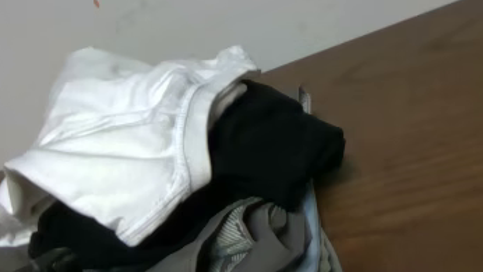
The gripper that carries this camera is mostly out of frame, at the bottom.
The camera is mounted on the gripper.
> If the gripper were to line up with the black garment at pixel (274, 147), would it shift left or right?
Left.
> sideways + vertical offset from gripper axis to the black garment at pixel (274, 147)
0.017 m left, 0.096 m down.
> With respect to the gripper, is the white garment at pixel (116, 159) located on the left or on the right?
Left.
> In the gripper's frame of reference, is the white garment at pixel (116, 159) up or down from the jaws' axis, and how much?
0.074 m down.
